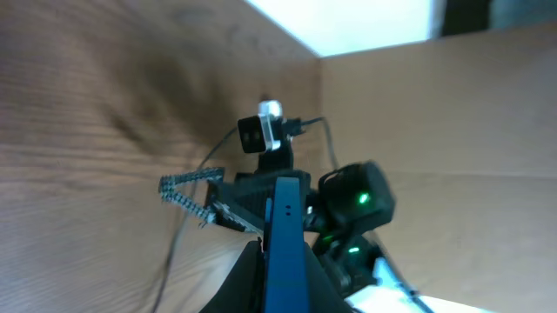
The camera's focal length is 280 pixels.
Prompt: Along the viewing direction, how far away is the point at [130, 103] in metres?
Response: 0.370

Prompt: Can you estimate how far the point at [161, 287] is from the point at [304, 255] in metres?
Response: 0.421

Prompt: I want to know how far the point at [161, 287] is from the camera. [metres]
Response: 0.417

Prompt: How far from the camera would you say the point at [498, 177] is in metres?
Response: 0.788

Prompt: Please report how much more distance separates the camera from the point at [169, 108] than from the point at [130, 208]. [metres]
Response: 0.057

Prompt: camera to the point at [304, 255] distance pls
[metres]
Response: 0.077

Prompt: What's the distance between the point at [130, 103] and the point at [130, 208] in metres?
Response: 0.138

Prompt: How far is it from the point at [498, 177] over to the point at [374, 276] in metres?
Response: 0.681

